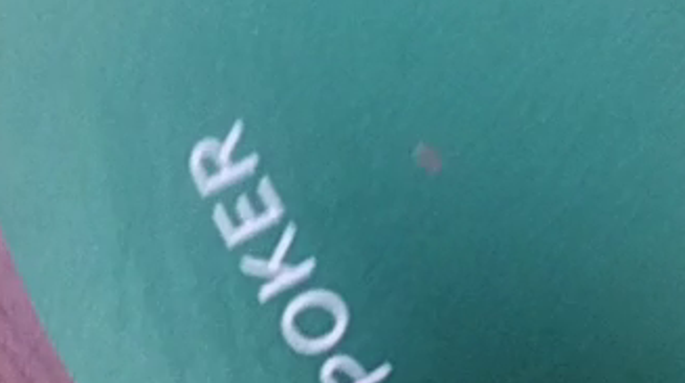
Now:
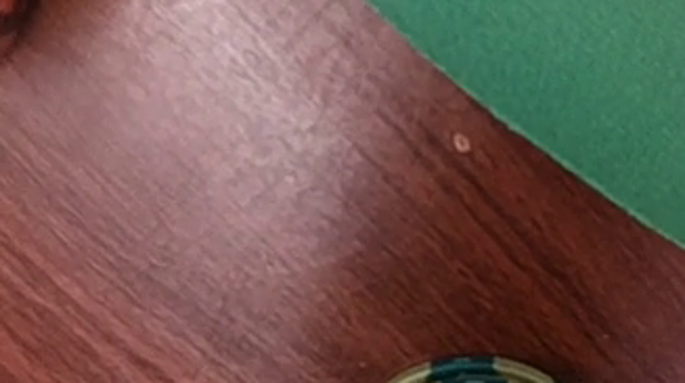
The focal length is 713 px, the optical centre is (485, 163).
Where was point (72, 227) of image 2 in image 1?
out of view
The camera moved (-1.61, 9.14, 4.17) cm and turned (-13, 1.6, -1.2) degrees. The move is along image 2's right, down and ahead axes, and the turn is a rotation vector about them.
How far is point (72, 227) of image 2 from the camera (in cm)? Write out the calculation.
Same point in image 1: out of view, so can't triangulate
Depth by eye ~ 10.3 cm
